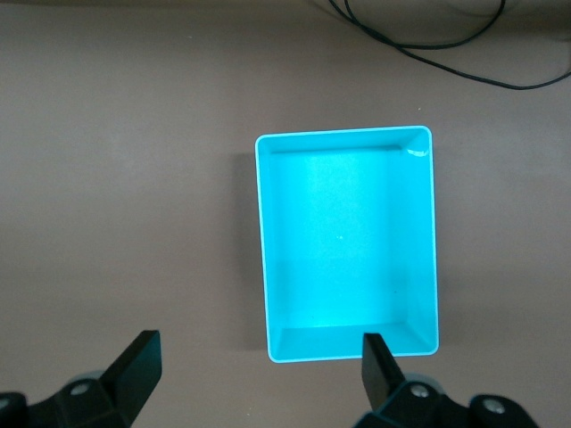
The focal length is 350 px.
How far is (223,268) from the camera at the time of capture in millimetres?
579

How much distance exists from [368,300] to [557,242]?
0.33 m

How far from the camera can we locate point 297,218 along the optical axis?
1.872ft

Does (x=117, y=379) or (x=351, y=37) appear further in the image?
(x=351, y=37)

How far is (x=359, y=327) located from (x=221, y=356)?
0.24m

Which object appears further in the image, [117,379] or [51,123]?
[51,123]

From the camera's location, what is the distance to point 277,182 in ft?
1.86

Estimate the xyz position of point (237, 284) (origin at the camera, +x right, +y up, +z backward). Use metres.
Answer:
(-0.084, -0.117, -0.580)

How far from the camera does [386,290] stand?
1.878 feet

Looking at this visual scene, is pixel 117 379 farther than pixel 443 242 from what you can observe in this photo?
No

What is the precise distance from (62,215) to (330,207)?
1.480 ft

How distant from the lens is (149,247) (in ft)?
1.90

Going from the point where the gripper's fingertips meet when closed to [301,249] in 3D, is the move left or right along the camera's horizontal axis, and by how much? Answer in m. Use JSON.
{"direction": "right", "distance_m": 0.033}

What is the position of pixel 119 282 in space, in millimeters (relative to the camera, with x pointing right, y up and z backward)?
(-287, -114, -584)

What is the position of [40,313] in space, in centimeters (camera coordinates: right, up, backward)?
(-42.6, -16.9, -58.9)

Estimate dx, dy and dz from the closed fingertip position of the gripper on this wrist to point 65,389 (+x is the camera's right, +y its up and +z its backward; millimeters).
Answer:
(-57, 6, 59)

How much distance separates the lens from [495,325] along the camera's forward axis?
0.58 metres

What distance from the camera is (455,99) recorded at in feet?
1.83

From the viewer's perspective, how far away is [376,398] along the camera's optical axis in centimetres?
12.4

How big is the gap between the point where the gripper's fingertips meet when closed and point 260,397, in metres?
0.50

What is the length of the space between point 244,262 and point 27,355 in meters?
0.41

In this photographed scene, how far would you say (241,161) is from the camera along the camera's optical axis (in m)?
0.57

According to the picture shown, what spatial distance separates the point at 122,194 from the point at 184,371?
319 millimetres

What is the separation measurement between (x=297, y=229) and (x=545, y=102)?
453mm

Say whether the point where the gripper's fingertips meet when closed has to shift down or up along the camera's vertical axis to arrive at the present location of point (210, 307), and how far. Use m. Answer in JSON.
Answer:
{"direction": "down", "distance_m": 0.096}
